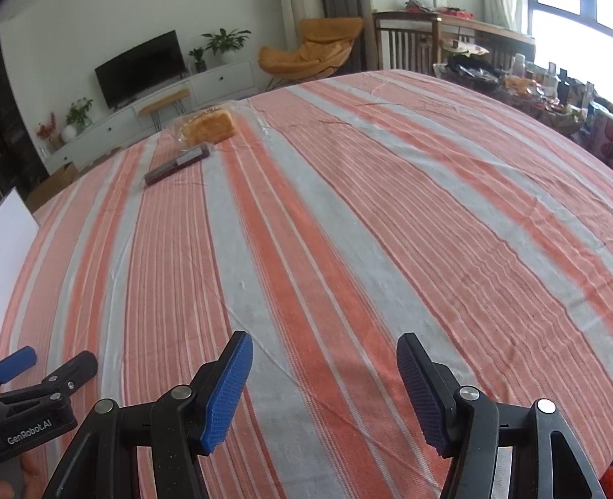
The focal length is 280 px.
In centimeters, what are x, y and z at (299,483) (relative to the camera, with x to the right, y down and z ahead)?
(-0.5, 10.3, 9.3)

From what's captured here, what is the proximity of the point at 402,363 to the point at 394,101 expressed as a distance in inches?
16.18

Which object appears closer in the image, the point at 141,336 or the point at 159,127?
the point at 141,336

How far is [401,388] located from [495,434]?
0.073m

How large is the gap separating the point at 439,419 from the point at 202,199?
26.6cm

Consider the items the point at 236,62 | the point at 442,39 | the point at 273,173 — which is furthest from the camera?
the point at 236,62

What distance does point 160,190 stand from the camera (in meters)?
0.299

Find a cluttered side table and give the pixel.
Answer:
(554, 94)

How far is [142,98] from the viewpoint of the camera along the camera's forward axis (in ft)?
6.717

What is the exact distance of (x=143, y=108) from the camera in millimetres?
2038

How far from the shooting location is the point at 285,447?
107mm

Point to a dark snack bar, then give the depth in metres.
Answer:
(180, 163), 0.320 metres

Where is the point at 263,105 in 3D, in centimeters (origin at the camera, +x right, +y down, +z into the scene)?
(-8.0, -25.9, 45.8)

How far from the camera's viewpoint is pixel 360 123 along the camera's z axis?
0.333 metres

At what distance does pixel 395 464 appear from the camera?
92 millimetres

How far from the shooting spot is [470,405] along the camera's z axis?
0.061 m

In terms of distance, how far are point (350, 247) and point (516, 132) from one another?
0.326 metres

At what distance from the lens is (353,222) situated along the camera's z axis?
0.668ft

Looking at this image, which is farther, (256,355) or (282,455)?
(256,355)
